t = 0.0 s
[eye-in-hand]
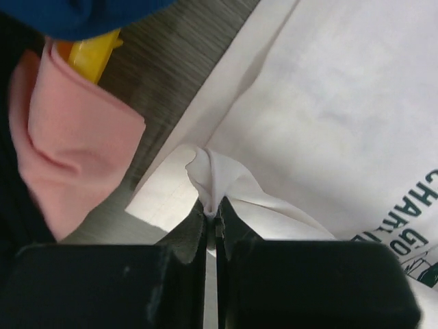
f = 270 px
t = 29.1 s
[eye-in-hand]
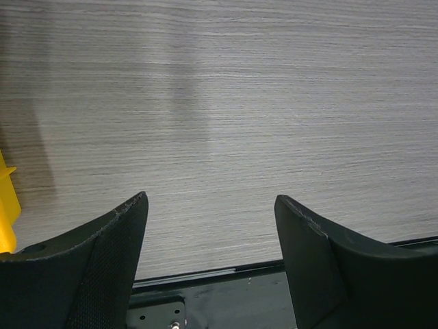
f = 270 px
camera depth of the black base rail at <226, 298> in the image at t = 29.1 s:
0.34 m
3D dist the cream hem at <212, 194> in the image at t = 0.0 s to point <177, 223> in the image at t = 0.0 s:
0.10 m
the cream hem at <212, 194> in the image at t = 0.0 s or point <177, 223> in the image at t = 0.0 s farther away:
point <177, 223> in the image at t = 0.0 s
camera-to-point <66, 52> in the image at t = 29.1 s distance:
0.22 m
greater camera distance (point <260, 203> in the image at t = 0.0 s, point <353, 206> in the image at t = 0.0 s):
point <353, 206> in the image at t = 0.0 s
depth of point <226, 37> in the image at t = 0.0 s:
0.17 m
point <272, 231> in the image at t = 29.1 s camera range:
0.33 m
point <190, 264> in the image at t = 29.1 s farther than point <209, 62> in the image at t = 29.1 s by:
0.06 m
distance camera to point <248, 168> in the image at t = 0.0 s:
0.21 m
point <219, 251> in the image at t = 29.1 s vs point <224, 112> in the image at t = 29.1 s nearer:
point <224, 112> in the image at t = 29.1 s
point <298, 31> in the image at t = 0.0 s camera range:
0.17 m
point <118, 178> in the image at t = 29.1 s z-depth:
0.26 m
